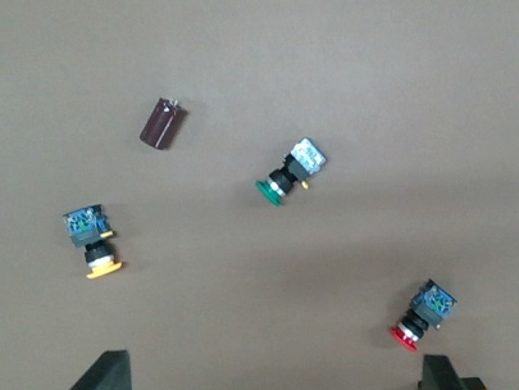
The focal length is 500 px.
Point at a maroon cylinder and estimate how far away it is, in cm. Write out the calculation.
Position in the image: (165, 118)
Endpoints: (151, 146), (175, 101)
Size in the image = √((175 − 151)² + (146 − 101)²) = 51 px
Real size ≈ 5.6 cm
Depth = focal length × real size ÷ size in the image = 500 × 5.6 ÷ 51 = 54.9 cm
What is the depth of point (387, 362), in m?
0.59
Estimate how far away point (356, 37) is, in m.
0.55
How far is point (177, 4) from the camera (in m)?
0.55
